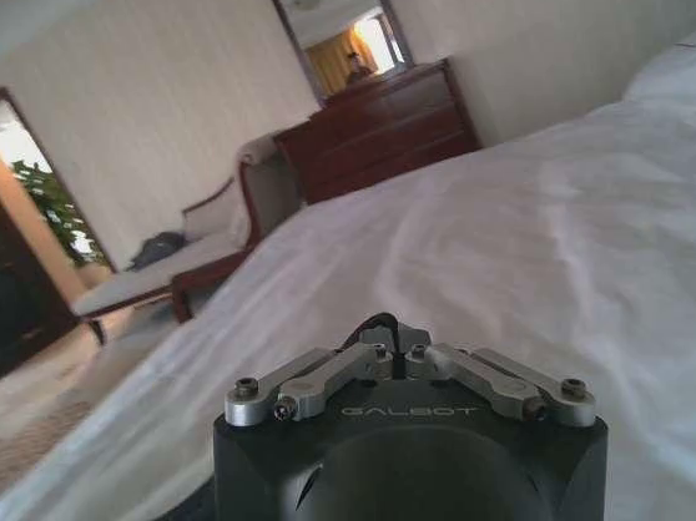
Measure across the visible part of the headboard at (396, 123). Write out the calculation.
True span ≈ 108.4 cm
Edges: (288, 160), (462, 102)
Span in pixels = sqrt((462 - 288)^2 + (160 - 102)^2) = 183 px
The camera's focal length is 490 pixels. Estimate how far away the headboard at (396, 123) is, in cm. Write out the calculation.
Distance from the camera = focal length * true span / span in pixels = 490 * 108.4 / 183 = 290.3 cm
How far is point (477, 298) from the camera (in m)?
0.576
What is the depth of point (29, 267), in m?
4.205
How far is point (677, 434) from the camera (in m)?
0.315
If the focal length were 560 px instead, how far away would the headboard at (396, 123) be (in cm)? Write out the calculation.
Distance from the camera = focal length * true span / span in pixels = 560 * 108.4 / 183 = 331.7 cm
